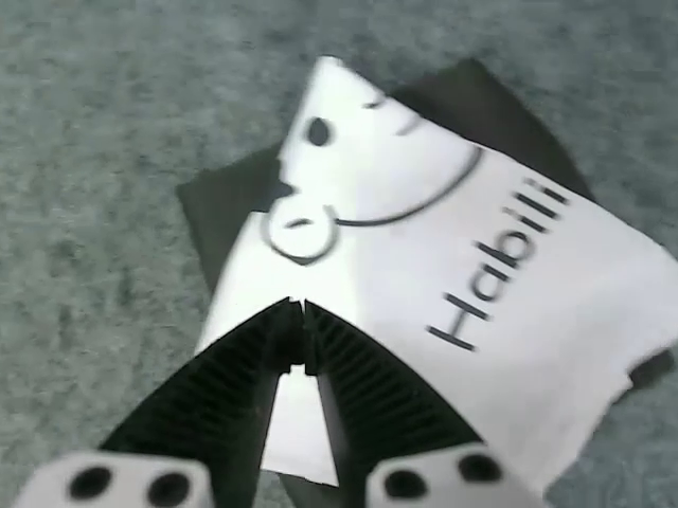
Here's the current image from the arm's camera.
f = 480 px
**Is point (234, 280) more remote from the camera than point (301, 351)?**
Yes

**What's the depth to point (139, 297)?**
Around 20.5 centimetres

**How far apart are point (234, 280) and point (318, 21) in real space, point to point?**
Around 10.8 centimetres

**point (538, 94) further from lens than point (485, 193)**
Yes

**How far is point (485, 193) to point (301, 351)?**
Around 8.8 centimetres

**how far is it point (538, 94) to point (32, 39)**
Around 20.7 centimetres

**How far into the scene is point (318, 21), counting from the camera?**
Around 19.2 centimetres

